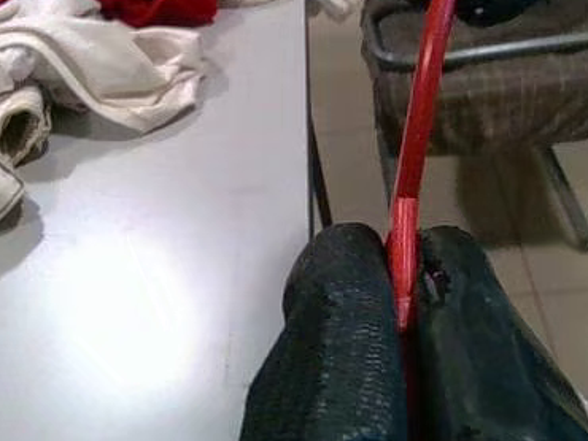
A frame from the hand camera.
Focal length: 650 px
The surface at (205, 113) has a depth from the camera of 0.450 meters.
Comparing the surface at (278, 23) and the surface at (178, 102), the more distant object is the surface at (278, 23).
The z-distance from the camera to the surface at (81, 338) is 0.326 meters.
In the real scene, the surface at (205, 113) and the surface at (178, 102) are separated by 0.020 meters, point to point.
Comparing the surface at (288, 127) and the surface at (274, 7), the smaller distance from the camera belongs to the surface at (288, 127).
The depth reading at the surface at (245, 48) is 0.513 meters.
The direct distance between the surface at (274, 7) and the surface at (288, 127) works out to 0.182 meters.
